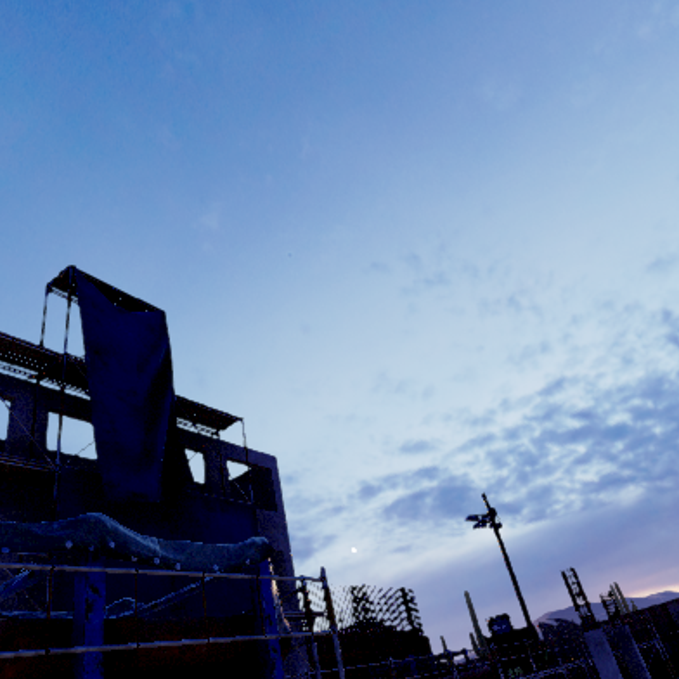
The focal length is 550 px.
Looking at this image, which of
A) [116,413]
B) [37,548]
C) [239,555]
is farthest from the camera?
[116,413]

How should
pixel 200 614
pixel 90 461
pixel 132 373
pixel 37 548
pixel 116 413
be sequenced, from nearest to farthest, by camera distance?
pixel 37 548
pixel 200 614
pixel 116 413
pixel 132 373
pixel 90 461

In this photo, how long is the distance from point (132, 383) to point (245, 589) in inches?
325

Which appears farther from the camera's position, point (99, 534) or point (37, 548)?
point (99, 534)

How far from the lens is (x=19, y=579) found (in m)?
4.59

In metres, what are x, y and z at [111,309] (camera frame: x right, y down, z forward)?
(-8.34, -1.05, 20.90)

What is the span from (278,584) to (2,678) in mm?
22828

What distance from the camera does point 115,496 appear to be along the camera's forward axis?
16.5 meters

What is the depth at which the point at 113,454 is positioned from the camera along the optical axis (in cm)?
1737

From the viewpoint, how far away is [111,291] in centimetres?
2230

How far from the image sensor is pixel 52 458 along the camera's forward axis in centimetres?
2266

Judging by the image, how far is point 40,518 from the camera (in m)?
16.8

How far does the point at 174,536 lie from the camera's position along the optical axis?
18.1 meters

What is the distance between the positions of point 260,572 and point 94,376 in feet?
48.9

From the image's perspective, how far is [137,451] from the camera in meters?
18.2

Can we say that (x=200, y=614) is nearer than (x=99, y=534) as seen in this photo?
No

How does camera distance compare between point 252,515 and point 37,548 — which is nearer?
point 37,548

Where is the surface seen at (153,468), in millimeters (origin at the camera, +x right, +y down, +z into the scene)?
(-6028, 4250, 18176)

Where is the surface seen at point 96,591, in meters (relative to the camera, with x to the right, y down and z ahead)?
(-1.79, 1.87, 4.10)

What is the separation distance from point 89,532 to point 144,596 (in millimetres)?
13979

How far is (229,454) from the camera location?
2502 cm

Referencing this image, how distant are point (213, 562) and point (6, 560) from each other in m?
13.7

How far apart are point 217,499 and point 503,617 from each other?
31938mm
